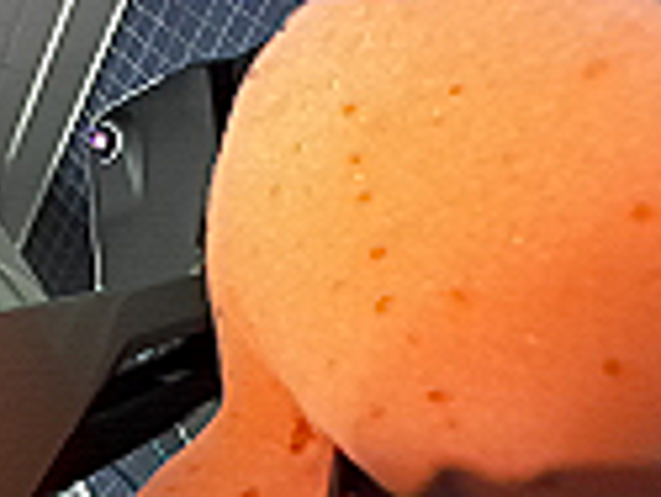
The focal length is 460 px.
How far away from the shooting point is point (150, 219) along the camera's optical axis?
0.576 metres

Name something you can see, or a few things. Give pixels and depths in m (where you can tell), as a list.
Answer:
- blue-tiled floor (193, 39): 0.873 m
- sponge (483, 240)

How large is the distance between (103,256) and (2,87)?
0.536 m

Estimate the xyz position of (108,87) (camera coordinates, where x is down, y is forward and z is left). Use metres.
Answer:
(-0.346, 0.964, 0.476)

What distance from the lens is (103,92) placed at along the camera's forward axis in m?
0.970

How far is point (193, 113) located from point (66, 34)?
57.0 cm

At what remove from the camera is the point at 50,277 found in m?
1.022

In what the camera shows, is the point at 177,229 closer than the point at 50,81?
Yes

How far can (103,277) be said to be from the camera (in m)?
0.610

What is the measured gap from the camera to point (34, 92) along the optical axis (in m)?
0.916

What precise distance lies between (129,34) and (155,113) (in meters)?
0.486

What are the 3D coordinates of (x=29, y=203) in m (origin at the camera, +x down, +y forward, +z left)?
(-0.102, 1.009, 0.685)

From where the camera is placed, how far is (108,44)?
37.61 inches

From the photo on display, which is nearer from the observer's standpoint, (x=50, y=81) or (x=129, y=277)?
(x=129, y=277)

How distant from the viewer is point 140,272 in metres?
0.576

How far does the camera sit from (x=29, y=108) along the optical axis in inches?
36.31

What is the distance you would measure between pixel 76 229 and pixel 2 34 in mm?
396
